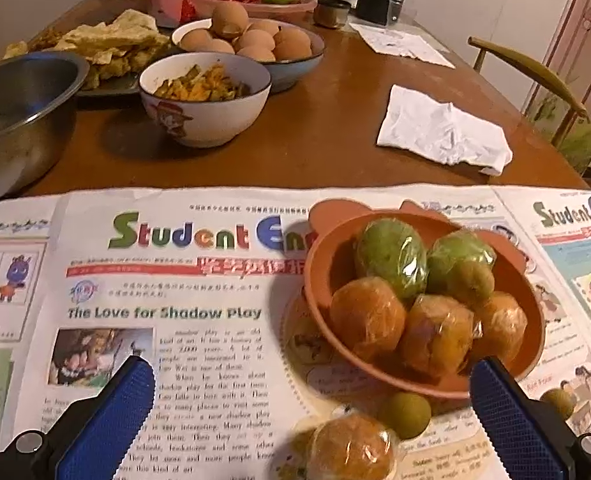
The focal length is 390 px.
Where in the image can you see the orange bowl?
(320,288)

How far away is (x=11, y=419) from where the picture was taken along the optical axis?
0.149m

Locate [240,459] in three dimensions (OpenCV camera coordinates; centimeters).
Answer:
(-2.6, 10.2, 16.2)

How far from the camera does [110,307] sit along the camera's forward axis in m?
0.205

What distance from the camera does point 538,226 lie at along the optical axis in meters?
0.329

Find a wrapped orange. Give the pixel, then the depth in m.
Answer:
(352, 457), 0.142 m

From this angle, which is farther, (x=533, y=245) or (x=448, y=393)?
(x=533, y=245)

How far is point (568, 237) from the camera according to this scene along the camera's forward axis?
32.6cm

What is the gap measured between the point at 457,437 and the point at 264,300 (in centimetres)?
13.5

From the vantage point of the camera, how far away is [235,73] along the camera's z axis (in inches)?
13.96

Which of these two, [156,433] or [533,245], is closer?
[156,433]

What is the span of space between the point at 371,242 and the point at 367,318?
5.5 cm

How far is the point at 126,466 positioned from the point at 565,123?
132.5 centimetres

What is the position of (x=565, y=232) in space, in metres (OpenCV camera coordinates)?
(0.271, -0.010, 0.330)

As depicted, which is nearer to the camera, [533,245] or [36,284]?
[36,284]

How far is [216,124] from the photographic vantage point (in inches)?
11.59

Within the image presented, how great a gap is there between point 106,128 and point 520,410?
0.382 meters

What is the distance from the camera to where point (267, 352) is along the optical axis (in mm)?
202

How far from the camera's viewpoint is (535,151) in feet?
1.503
